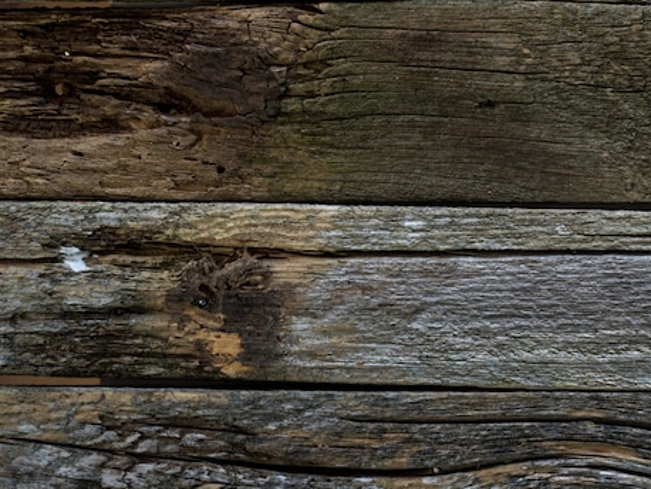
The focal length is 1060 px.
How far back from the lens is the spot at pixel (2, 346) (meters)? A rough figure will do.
roughly 0.83 m
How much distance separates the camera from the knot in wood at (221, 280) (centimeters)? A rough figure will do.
roughly 82 cm
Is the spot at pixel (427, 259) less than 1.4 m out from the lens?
yes
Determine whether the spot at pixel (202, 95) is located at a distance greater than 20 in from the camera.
yes
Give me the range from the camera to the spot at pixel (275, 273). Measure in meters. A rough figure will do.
roughly 0.82 m
